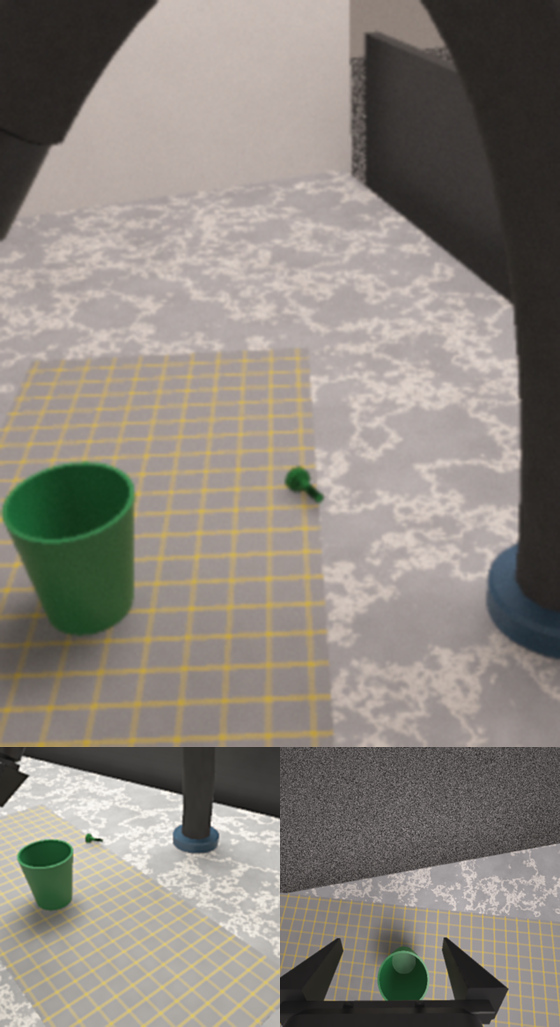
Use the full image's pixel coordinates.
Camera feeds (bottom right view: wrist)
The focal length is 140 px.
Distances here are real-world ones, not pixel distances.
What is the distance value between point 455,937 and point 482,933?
0.199 ft

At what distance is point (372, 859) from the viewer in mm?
981

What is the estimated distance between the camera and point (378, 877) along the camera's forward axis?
1.057ft

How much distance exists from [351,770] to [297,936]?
1.420m

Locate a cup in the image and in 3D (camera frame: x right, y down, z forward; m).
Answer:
(403, 976), at (-0.037, 0.181, 0.277)

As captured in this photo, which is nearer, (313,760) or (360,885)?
(360,885)

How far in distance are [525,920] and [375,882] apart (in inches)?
13.88

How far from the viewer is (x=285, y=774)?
103.3cm

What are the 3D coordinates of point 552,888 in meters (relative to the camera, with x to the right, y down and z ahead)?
(0.305, 0.002, 0.367)

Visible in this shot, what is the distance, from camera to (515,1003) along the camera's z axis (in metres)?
0.306

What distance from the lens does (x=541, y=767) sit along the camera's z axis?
4.283 feet

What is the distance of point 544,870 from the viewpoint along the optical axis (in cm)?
37.4

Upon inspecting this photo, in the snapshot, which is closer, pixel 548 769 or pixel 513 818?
pixel 513 818

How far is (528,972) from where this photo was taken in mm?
321

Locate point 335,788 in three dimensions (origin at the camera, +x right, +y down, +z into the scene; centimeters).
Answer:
(-71.5, -81.5, 105.8)

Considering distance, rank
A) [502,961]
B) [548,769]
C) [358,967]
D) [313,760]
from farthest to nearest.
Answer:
[548,769]
[313,760]
[502,961]
[358,967]

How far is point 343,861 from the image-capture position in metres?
0.952

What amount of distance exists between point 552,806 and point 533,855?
127.1 centimetres
